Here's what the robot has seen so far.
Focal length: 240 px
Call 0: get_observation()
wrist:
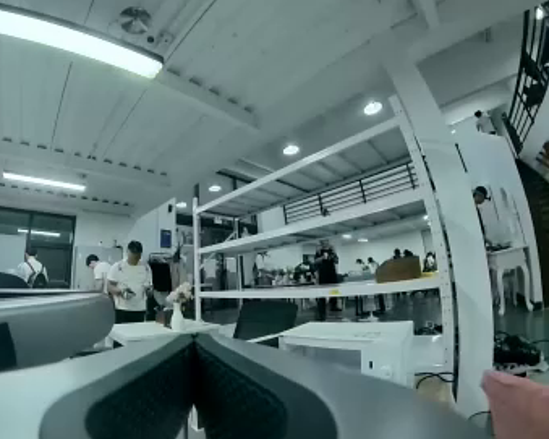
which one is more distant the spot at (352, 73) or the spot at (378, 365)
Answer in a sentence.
The spot at (352, 73) is further away.

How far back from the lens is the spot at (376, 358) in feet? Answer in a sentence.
The depth is 2.2 feet.

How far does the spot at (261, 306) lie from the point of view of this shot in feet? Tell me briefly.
5.1 feet or so.

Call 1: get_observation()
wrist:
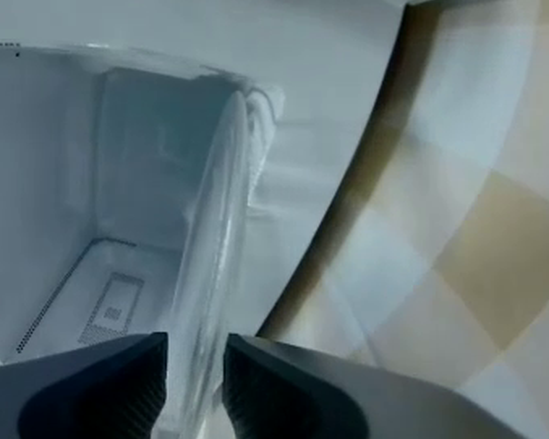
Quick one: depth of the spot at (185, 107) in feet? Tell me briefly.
Roughly 0.9 feet.

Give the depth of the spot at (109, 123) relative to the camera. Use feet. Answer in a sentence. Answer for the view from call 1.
The camera is 0.9 feet from the spot at (109, 123).

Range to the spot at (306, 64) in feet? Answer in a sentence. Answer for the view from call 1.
I'd estimate 0.2 feet.

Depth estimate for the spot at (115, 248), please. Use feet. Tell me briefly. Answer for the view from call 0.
Approximately 13.6 feet.

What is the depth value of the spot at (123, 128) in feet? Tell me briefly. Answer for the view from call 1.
0.9 feet or so.

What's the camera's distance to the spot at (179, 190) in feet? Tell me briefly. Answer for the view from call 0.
Roughly 12.4 feet.

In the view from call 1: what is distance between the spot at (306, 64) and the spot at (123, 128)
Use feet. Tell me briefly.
1.0 feet or so.

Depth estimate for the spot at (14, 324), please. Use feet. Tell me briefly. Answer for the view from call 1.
Depth: 0.5 feet.

